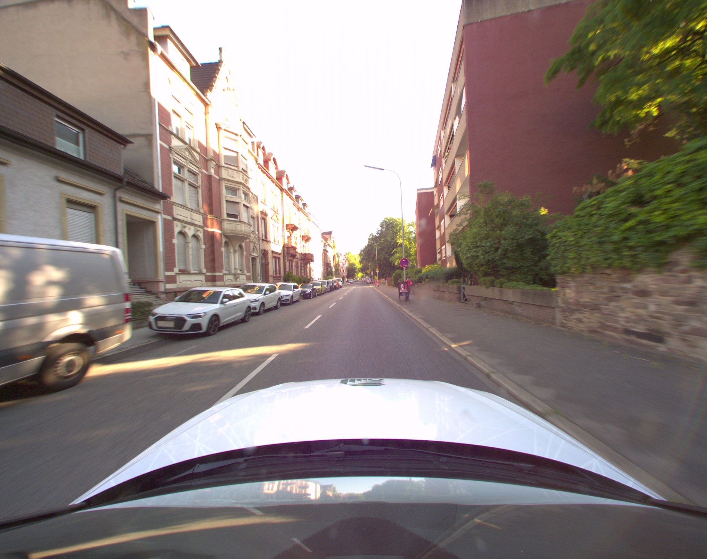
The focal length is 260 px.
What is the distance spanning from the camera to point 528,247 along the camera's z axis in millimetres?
8868

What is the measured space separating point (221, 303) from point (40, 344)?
5.05 meters

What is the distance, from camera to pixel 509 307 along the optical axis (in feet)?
29.6

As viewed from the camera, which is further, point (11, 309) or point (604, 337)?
point (604, 337)

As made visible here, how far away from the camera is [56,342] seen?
13.1 feet

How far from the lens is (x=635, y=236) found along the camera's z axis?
4501 mm

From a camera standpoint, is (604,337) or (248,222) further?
(248,222)

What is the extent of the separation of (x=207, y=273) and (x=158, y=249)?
4230mm

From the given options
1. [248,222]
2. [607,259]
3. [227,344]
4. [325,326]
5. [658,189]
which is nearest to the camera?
[658,189]

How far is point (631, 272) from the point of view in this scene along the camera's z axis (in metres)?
4.80

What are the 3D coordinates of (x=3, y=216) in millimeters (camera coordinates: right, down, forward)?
(-10090, -1725, 7512)

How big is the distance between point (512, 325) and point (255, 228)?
78.6 feet

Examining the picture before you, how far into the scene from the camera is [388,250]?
71.2 metres

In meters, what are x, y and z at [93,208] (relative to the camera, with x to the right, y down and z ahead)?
(-10.21, -2.63, 10.17)

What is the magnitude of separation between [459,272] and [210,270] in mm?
15990

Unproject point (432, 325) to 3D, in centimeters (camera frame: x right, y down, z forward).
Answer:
(231, 146, 824)

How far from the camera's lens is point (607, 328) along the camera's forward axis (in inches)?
208

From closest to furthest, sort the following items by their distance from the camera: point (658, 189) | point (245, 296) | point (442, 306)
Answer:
point (658, 189) < point (245, 296) < point (442, 306)

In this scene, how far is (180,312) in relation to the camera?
7.58m

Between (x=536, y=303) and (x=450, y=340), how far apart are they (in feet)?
10.4

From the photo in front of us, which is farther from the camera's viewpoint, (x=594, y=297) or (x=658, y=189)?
(x=594, y=297)

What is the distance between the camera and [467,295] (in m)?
12.6

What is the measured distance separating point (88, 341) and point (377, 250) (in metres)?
68.7
